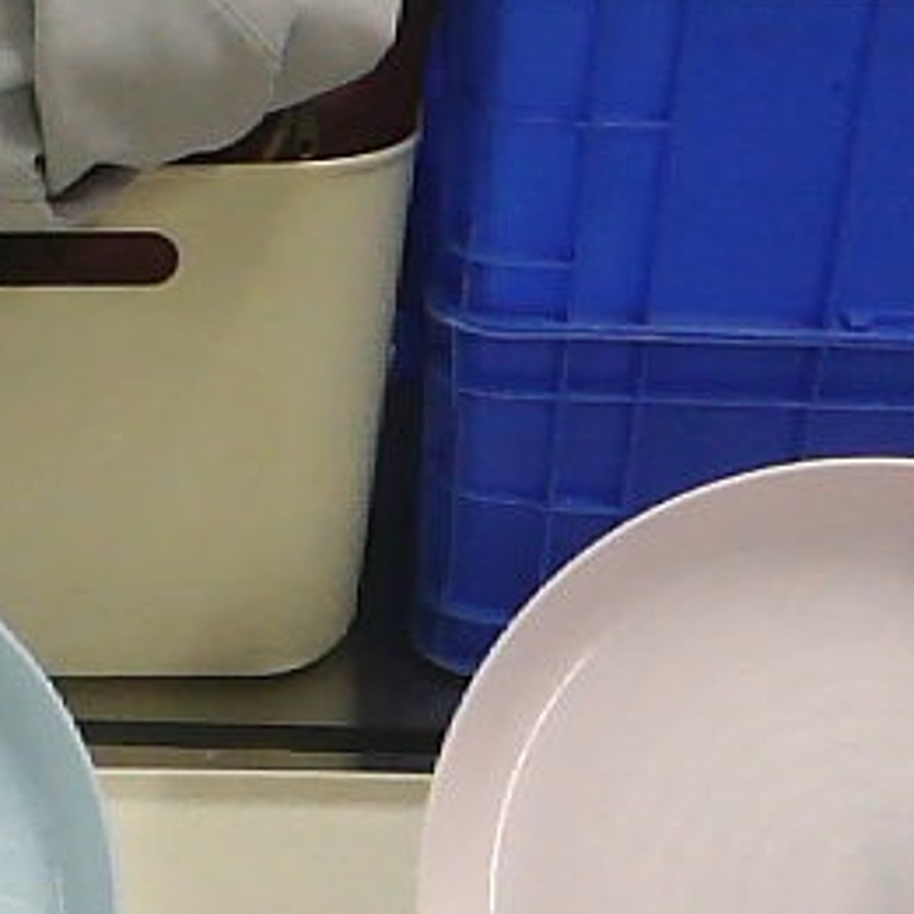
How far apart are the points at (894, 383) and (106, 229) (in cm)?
30.8
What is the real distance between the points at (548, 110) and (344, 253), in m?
0.089
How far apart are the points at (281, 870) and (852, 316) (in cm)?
29.3
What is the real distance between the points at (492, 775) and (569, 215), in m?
0.313
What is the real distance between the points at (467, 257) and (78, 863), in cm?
34.7
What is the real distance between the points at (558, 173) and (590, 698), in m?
0.299
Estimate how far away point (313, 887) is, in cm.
61.1
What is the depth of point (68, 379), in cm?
65.5
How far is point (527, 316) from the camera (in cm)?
64.8
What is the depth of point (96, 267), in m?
0.642
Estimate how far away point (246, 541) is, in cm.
68.4
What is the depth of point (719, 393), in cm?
65.9
